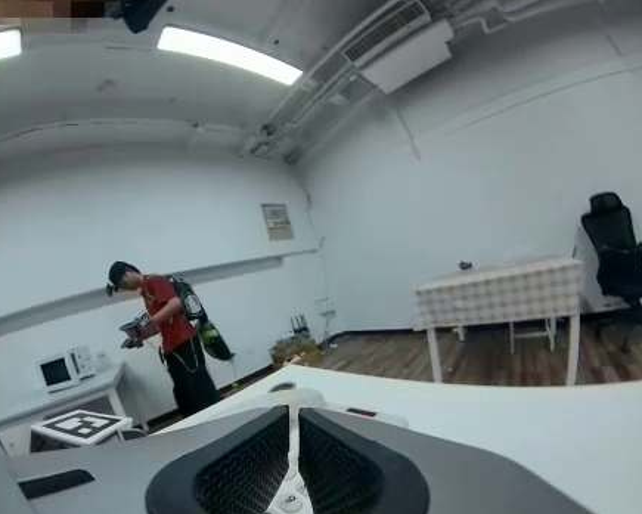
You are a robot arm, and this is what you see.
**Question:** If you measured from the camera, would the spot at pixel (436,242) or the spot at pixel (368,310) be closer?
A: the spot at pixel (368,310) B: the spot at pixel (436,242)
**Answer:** B

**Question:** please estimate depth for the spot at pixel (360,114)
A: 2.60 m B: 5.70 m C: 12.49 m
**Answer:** A

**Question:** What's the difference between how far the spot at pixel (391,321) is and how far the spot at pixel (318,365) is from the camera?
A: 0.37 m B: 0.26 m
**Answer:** A

